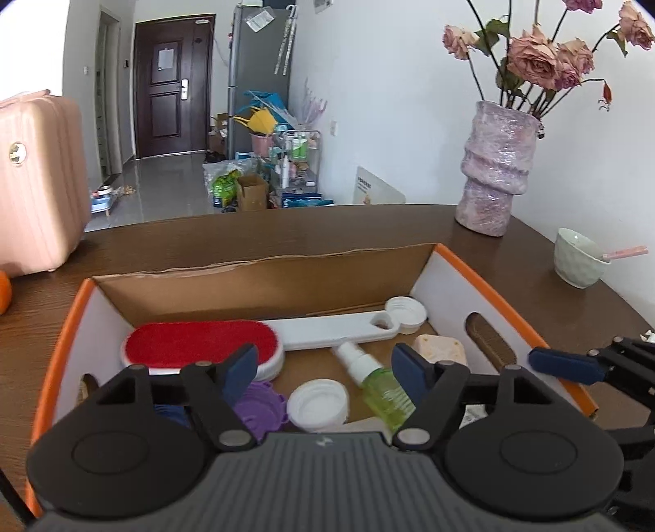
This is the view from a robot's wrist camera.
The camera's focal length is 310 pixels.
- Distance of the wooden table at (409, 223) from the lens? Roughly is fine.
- 51cm
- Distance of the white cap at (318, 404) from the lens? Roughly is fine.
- 19cm
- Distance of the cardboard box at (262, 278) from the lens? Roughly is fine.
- 25cm
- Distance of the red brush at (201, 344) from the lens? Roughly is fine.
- 21cm
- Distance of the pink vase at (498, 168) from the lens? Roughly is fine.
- 44cm
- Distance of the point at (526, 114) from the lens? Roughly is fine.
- 37cm
